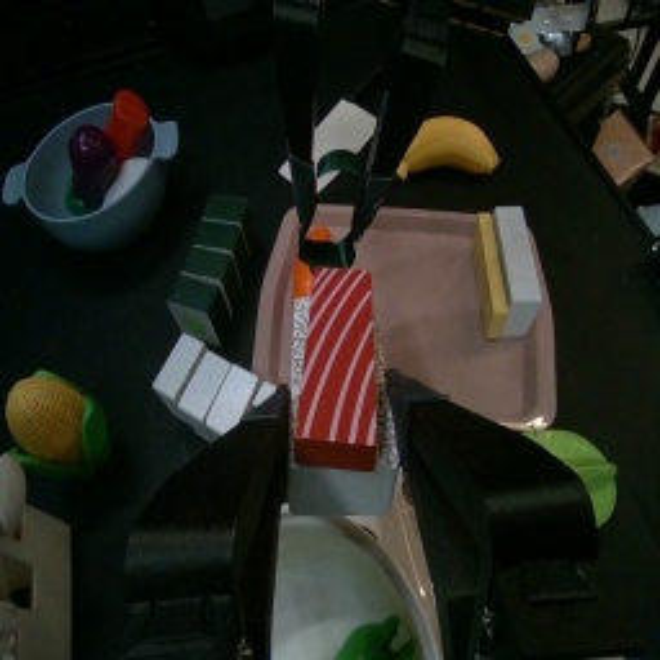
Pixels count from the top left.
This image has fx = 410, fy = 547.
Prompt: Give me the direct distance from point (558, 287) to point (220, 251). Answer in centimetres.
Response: 28.8 centimeters

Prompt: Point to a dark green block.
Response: (215, 266)

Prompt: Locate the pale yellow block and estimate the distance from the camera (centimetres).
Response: (493, 282), 31.3 centimeters

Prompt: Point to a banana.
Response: (444, 143)

